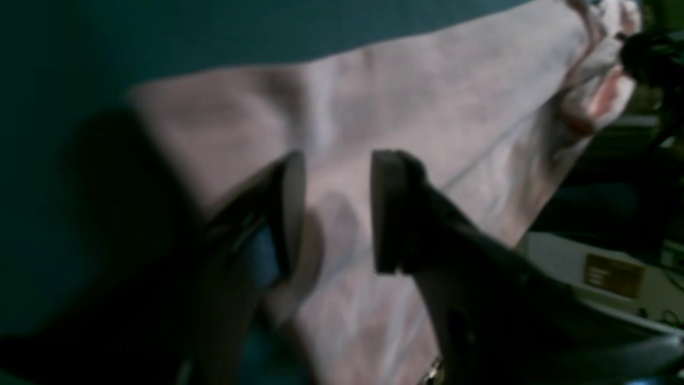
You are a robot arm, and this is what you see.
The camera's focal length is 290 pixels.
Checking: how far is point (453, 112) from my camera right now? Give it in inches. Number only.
7.6
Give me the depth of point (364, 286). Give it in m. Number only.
0.158
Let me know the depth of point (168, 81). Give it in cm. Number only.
9.4
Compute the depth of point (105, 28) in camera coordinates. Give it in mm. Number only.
81
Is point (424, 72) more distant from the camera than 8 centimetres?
yes
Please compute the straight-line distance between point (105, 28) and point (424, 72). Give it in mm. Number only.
148
